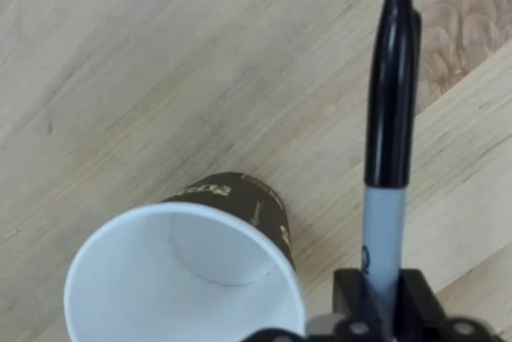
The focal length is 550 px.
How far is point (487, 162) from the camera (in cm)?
27.4
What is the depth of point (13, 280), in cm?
31.9
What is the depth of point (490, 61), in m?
0.257
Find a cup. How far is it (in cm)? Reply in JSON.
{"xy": [181, 282], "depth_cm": 29.1}
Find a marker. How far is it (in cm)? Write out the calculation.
Location: (393, 80)
Edges: (366, 162), (409, 165)
Span in the image = sqrt((409 - 366)**2 + (165 - 162)**2) = 43 px
Actual span ~ 1.2 cm
Distance from the camera = focal length * actual span / span in the image = 550 * 1.2 / 43 = 15.3 cm
